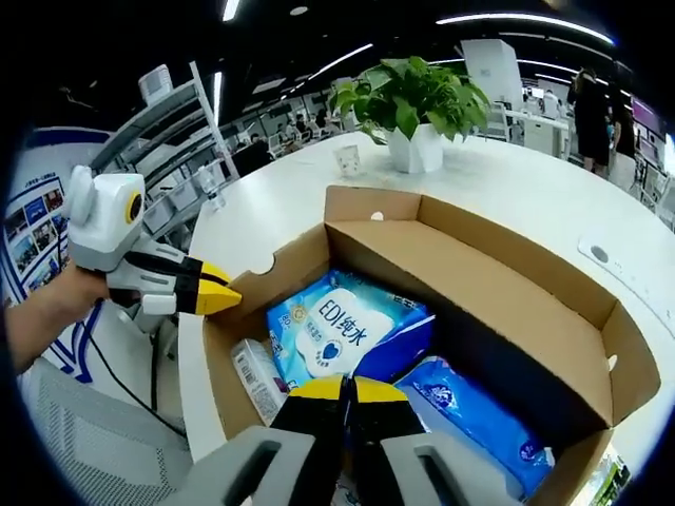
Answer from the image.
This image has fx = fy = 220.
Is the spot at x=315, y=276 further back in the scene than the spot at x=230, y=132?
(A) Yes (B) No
B
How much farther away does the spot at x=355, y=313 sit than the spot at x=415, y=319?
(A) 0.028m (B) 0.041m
B
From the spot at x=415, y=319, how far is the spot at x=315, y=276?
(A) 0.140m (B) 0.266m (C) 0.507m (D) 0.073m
A
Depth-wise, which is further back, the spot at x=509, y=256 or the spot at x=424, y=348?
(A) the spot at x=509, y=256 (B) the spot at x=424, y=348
A
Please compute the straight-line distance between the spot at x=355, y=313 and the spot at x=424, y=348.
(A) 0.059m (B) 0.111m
A
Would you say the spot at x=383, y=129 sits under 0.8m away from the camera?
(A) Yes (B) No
A
